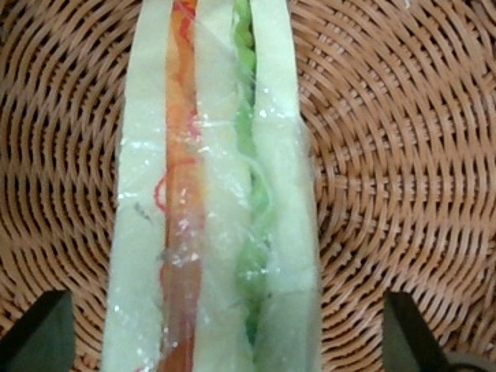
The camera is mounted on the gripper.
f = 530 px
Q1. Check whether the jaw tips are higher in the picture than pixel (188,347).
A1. yes

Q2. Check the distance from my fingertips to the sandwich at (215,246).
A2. 1.9 inches

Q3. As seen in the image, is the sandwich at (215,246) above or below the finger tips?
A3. above

